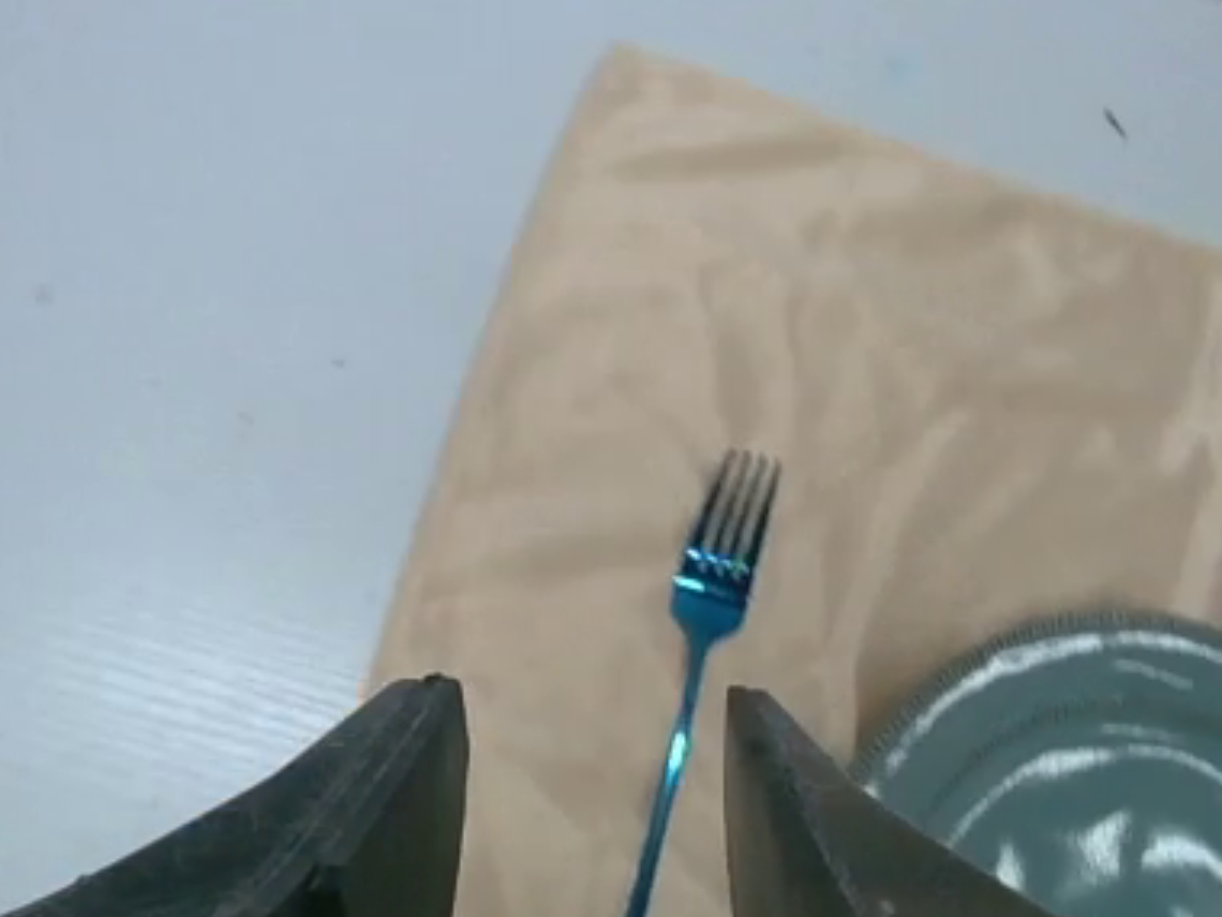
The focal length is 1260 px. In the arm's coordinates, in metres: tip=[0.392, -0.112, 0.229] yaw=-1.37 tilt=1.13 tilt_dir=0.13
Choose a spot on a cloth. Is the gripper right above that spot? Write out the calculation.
Cloth: at (1033, 407)
Spot straight below the gripper: (495, 797)
Error right in the picture ≈ 0.175 m
Error up in the picture ≈ 0.133 m
Picture right, in the arm's axes = (cos(yaw), sin(yaw)) = (cos(-1.37), sin(-1.37)) = (0.199, -0.980)
Picture up, in the arm's axes = (-sin(yaw), cos(yaw)) = (0.980, 0.199)
Move = error right × picture right + error up × picture up = 0.175 × (0.199, -0.980) + 0.133 × (0.980, 0.199) = (0.165, -0.145) m
Goal = tip + move = (0.392, -0.112) + (0.165, -0.145) = (0.557, -0.257) m
Distance to move = √(0.165² + (-0.145)²) = 0.220 m
Lined up (within 0.02 m)? 0.220 ≥ 0.02, so no
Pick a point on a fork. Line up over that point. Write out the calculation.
Fork: at (712, 587)
Spot straight below the gripper: (495, 797)
Error right in the picture ≈ 0.064 m
Error up in the picture ≈ 0.065 m
Picture right, in the arm's axes = (cos(yaw), sin(yaw)) = (cos(-1.37), sin(-1.37)) = (0.199, -0.980)
Picture up, in the arm's axes = (-sin(yaw), cos(yaw)) = (0.980, 0.199)
Move = error right × picture right + error up × picture up = 0.064 × (0.199, -0.980) + 0.065 × (0.980, 0.199) = (0.076, -0.050) m
Goal = tip + move = (0.392, -0.112) + (0.076, -0.050) = (0.468, -0.162) m
Distance to move = √(0.076² + (-0.050)²) = 0.091 m
Lined up before moving (within 0.02 m)? 0.091 ≥ 0.02, so no
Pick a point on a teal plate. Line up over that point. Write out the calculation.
Teal plate: at (1162, 780)
Spot straight below the gripper: (495, 797)
Error right in the picture ≈ 0.207 m
Error up in the picture ≈ 0.009 m
Picture right, in the arm's axes = (cos(yaw), sin(yaw)) = (cos(-1.37), sin(-1.37)) = (0.199, -0.980)
Picture up, in the arm's axes = (-sin(yaw), cos(yaw)) = (0.980, 0.199)
Move = error right × picture right + error up × picture up = 0.207 × (0.199, -0.980) + 0.009 × (0.980, 0.199) = (0.050, -0.201) m
Goal = tip + move = (0.392, -0.112) + (0.050, -0.201) = (0.442, -0.313) m
Distance to move = √(0.050² + (-0.201)²) = 0.207 m
Lined up before moving (within 0.02 m)? 0.207 ≥ 0.02, so no
